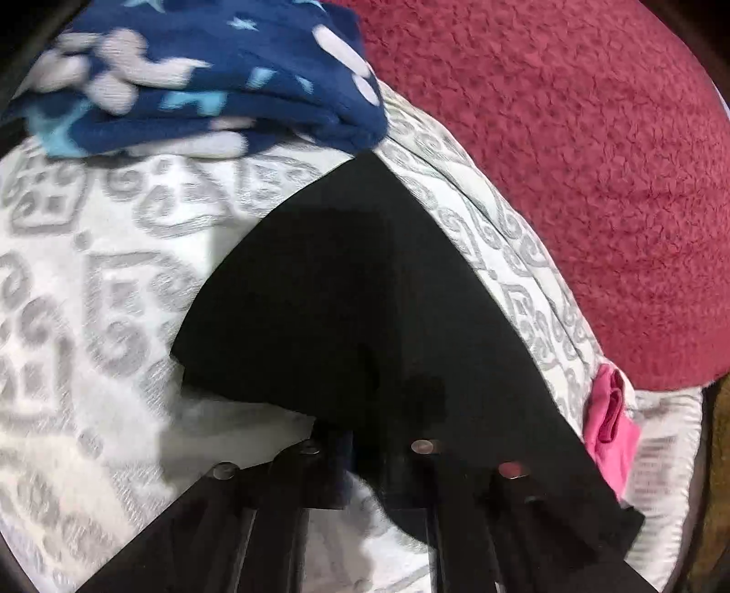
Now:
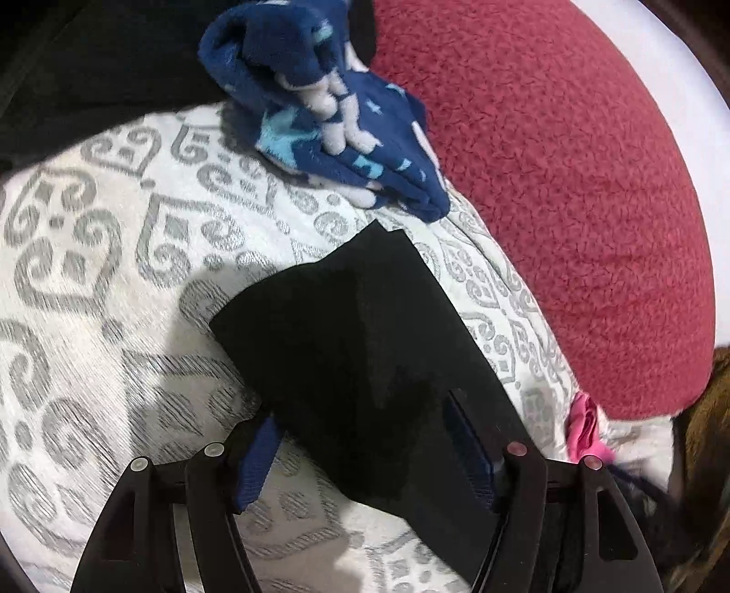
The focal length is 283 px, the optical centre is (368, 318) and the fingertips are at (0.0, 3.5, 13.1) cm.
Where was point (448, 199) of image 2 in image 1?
[388, 117]
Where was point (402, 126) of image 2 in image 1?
[289, 33]
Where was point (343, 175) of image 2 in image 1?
[157, 130]
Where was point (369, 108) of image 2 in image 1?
[233, 28]
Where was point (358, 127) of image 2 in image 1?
[150, 60]
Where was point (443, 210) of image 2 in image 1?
[374, 131]
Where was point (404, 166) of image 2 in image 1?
[260, 80]
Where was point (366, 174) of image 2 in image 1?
[195, 113]
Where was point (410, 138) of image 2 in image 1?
[301, 44]
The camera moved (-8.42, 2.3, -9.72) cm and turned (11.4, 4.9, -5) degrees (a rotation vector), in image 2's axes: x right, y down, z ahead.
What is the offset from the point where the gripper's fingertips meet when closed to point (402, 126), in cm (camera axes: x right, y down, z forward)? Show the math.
Same point in image 1: (289, 33)
Lens distortion: too large to triangulate
Depth by eye ≈ 24.0 cm
Right of the camera ≈ 3.5 cm
Down from the camera ≈ -19.8 cm
From the fingertips = (right, down, depth) - fingertips = (3.5, -19.8, 24.0) - (0.0, 3.5, 13.1) = (3.5, -23.3, 10.9) cm
Between the fingers? no
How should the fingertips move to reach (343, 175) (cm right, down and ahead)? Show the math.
Same point in image 1: (157, 130)
Lens distortion: too large to triangulate
Depth by eye ≈ 19.0 cm
Right of the camera ≈ -1.8 cm
Down from the camera ≈ -10.6 cm
From the fingertips = (right, down, depth) - fingertips = (-1.8, -10.6, 19.0) - (0.0, 3.5, 13.1) = (-1.8, -14.1, 5.9) cm
Between the fingers? no
